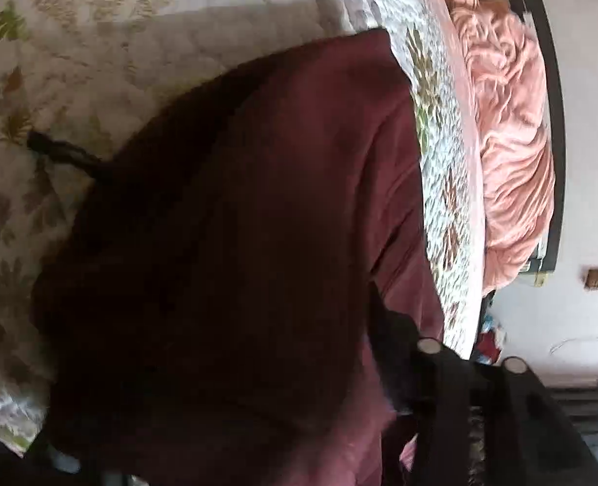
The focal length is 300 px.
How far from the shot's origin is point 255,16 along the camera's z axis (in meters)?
0.089

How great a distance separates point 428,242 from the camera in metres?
0.282

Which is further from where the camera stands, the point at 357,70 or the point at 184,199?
the point at 357,70

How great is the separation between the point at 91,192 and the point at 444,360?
0.335 ft

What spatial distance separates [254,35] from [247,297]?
0.092 meters

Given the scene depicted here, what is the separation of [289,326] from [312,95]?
0.077 metres

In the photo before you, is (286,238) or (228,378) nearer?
(228,378)

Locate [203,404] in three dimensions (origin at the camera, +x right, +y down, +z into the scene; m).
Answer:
(-0.022, 0.037, 0.059)

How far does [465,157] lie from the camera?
0.602 m

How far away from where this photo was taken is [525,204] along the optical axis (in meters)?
1.137

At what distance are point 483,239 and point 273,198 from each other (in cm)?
147.1

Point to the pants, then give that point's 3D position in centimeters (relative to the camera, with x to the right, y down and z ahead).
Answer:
(235, 263), at (-1.7, 0.6, 7.7)

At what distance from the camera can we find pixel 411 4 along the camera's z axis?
27.2 cm

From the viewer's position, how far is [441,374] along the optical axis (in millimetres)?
66

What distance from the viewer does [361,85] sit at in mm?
120

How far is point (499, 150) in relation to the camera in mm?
1010

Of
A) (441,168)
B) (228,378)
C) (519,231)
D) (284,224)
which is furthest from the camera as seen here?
(519,231)

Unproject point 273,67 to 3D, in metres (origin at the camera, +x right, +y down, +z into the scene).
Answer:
(-0.010, -0.062, 0.094)

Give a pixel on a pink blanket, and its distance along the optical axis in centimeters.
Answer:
(513, 131), 93.1 centimeters
